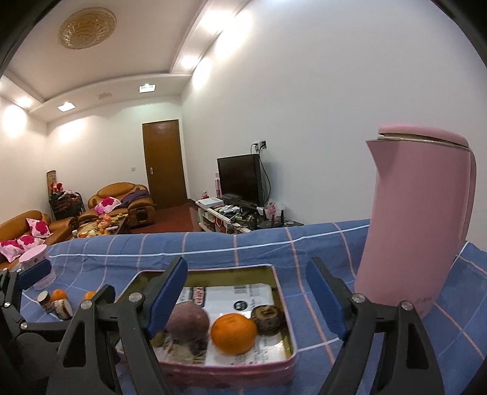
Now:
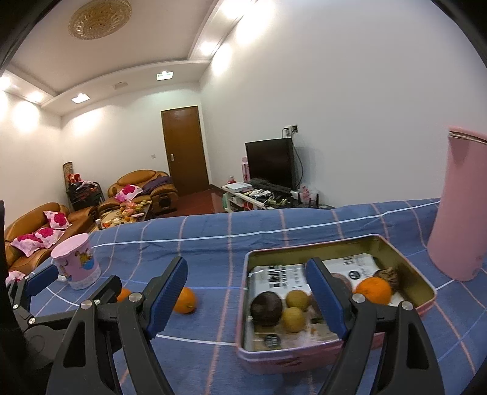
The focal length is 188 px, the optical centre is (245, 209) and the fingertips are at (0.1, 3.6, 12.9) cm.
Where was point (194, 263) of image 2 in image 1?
[114, 276]
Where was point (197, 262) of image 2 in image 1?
[116, 276]
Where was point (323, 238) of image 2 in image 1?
[217, 264]
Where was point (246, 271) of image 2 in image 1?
[127, 288]
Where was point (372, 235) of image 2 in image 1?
[264, 265]
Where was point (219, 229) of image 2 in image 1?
[133, 248]
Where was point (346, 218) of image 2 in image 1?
[247, 244]
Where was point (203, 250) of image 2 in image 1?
[120, 266]
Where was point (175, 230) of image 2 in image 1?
[105, 247]
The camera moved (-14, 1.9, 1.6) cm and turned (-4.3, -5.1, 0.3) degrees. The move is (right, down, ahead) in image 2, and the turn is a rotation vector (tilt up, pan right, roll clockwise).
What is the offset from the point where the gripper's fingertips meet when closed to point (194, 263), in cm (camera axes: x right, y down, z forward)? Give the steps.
In image 1: (114, 276)
Lens distortion: too large to triangulate
Depth by eye: about 29.0 cm
Right of the camera: about -8.3 cm
Down from the camera: about 8.9 cm
Offset = (right, down, depth) - fingertips = (-8.3, 8.9, 29.0) - (0.1, 3.6, 12.9) = (-8.4, 5.3, 16.1) cm
Between the fingers? no
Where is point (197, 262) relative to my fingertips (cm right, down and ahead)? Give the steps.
In image 1: (116, 276)
Lens distortion: too large to triangulate
Depth by eye: about 29.0 cm
Right of the camera: about -7.9 cm
Down from the camera: about 8.7 cm
Offset = (right, down, depth) - fingertips = (-7.9, 8.7, 29.0) - (0.1, 3.6, 12.9) = (-8.0, 5.1, 16.1) cm
Between the fingers? no
